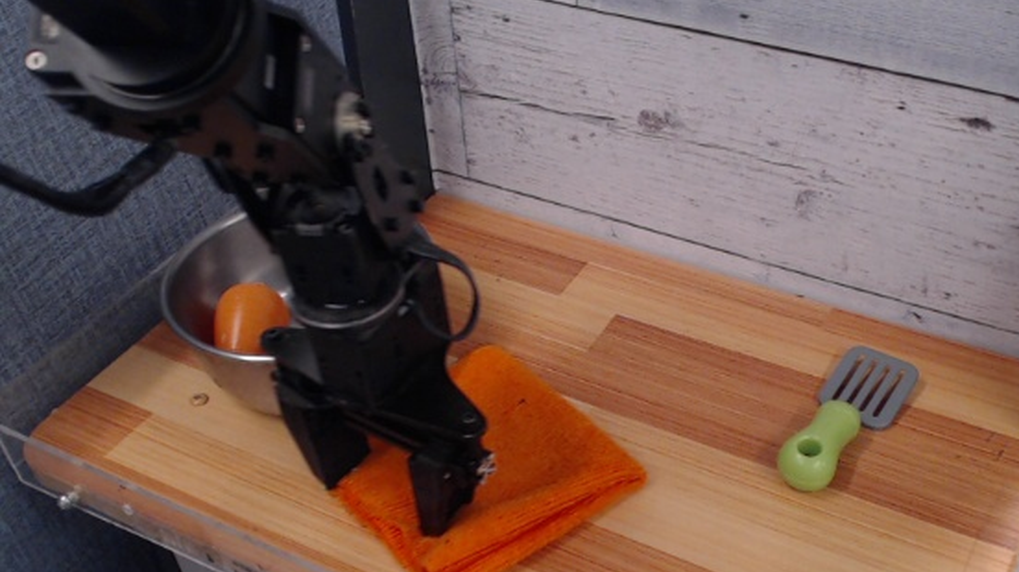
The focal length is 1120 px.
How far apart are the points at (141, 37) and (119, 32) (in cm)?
0.4
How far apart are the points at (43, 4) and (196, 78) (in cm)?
3.3
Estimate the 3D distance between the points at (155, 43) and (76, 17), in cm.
1.6
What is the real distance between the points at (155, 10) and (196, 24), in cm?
1.5
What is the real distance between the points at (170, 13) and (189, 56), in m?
0.014
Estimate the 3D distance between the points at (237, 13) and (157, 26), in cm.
2.3
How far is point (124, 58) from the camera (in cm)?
25.1
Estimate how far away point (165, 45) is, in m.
0.241
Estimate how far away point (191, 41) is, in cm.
24.0
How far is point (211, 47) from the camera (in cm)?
24.8
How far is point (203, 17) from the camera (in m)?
0.244
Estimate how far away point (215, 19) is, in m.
0.248
